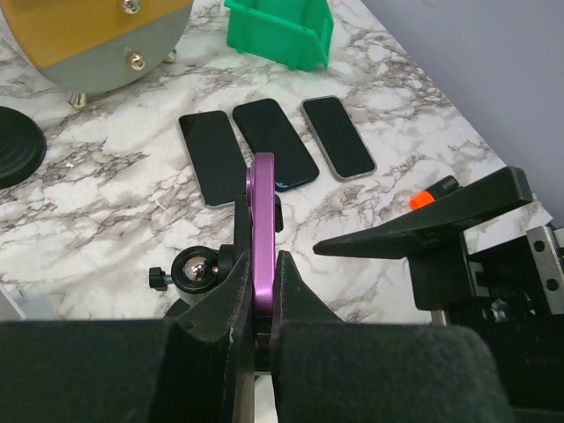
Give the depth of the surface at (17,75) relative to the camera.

17.8 inches.

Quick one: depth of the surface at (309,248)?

17.8 inches.

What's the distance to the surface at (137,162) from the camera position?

17.4 inches.

